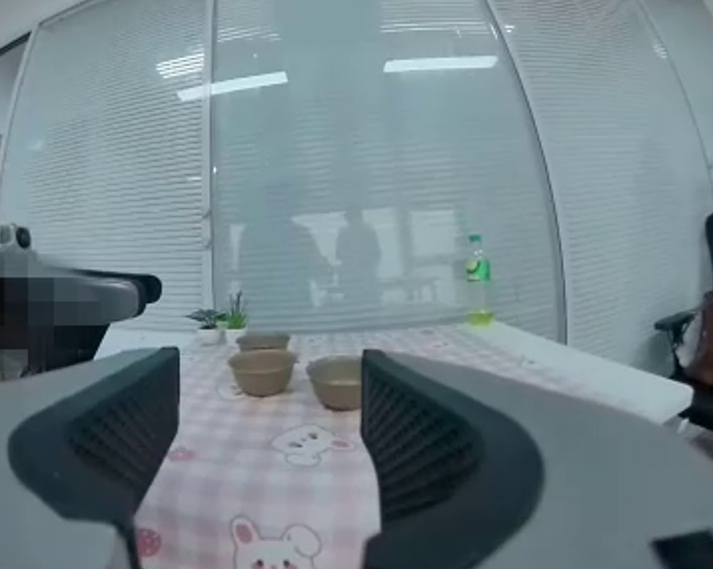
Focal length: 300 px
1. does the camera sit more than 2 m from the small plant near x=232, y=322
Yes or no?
no
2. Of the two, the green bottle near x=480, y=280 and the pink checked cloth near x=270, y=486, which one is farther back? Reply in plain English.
The more distant is the green bottle.
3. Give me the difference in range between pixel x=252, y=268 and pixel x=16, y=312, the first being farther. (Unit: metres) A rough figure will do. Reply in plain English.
Depth difference is 0.75 m.
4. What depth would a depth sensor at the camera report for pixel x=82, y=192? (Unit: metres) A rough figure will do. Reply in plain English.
About 0.75 m from the camera.
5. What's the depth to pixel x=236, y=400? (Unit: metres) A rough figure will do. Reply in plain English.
0.44 m.
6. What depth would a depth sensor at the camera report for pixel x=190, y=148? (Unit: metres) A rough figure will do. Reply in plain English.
The camera is 0.79 m from pixel x=190, y=148.
